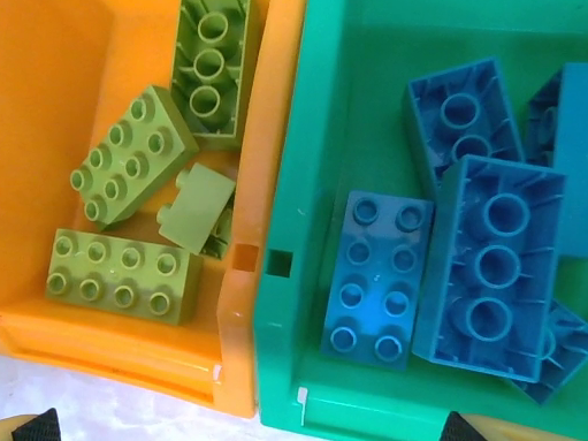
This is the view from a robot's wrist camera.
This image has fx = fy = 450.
Prompt: depth from camera for the blue lego at (379,267)
Answer in cm. Return JSON.
Response: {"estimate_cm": 16.7}

Prompt: To grasp the studs-up lime green lego at (149,145), what opening width is needed? Answer in cm. Return JSON.
Response: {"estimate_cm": 3.1}

